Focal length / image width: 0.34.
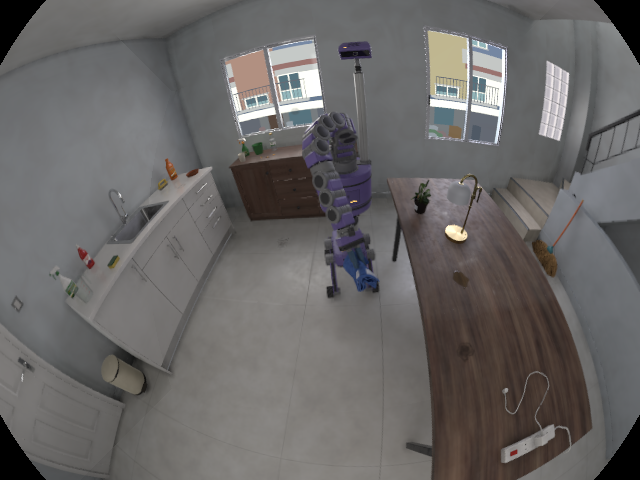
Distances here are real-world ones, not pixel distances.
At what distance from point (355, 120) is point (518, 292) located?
7.152 ft

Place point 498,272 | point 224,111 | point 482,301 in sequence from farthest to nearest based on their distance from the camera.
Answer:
1. point 224,111
2. point 498,272
3. point 482,301

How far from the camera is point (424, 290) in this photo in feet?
2.763

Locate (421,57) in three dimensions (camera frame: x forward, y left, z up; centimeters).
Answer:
(153.2, -104.3, 187.5)

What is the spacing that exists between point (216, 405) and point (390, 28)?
3.585 meters

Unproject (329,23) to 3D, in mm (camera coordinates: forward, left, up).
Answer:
(1418, -94, 2143)

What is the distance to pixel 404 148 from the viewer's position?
2.279 m

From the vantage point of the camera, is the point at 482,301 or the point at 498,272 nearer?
the point at 482,301

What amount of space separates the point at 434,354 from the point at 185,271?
6.269 feet

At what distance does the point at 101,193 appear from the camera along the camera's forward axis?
1.187m

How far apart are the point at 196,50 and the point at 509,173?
432.3 cm

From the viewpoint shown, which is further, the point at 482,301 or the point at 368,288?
the point at 368,288

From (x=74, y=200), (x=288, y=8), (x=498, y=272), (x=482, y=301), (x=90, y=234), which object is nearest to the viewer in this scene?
(x=482, y=301)

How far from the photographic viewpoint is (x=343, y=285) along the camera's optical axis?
183.3 cm

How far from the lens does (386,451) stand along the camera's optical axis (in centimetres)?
82.4

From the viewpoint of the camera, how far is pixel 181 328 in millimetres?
1601

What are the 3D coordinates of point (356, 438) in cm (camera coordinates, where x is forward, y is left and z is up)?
(92.5, -21.9, -119.1)

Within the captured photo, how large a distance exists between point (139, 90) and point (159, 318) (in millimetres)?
2260

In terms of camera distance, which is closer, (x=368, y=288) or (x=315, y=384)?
(x=315, y=384)

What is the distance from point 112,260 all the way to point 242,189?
5.456 feet

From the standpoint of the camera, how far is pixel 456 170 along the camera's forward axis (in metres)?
2.336

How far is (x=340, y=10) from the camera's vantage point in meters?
1.301

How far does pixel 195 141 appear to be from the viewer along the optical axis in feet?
7.918
